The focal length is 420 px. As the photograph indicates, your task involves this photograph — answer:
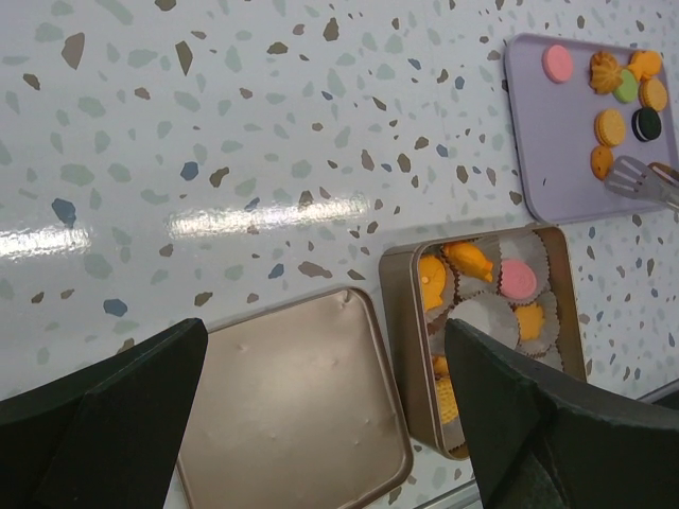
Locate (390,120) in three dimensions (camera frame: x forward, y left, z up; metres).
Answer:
(0.397, -0.043, 0.132)

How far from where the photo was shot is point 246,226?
0.333 m

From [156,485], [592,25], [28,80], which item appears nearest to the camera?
[156,485]

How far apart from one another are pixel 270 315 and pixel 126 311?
10.4 centimetres

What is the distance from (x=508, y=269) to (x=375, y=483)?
9.53 inches

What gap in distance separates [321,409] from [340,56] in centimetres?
31.5

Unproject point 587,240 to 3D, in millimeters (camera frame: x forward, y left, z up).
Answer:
(507, -298, 22)

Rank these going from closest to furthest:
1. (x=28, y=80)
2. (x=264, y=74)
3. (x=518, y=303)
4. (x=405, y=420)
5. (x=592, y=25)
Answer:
(x=28, y=80), (x=264, y=74), (x=405, y=420), (x=518, y=303), (x=592, y=25)

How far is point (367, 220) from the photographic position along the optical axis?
14.94 inches

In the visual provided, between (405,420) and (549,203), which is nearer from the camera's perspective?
(405,420)

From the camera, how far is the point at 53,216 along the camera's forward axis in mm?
279

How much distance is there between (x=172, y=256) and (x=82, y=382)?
0.772ft

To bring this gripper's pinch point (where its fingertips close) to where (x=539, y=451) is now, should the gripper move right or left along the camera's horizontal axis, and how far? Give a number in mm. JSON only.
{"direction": "right", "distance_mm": 45}

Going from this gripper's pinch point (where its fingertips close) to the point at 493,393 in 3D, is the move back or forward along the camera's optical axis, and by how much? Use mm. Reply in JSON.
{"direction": "back", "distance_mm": 47}

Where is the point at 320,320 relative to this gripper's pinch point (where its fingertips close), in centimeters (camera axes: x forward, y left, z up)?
(20.4, 1.3, -2.9)

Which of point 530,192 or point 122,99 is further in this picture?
point 530,192

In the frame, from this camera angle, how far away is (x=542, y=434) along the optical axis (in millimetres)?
77

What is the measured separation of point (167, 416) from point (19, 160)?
0.840ft

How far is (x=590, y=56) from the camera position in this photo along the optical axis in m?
0.528

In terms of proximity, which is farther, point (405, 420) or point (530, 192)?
point (530, 192)

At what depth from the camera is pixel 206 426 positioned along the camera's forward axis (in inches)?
12.22

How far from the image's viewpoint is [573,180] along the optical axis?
0.499 m

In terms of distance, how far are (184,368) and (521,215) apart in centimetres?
42.4

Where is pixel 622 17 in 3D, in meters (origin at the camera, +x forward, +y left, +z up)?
(0.569, -0.383, 0.334)

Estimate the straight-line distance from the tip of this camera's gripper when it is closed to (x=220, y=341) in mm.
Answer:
196

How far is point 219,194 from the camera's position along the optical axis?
32.6 centimetres

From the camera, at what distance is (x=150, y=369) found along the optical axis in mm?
103
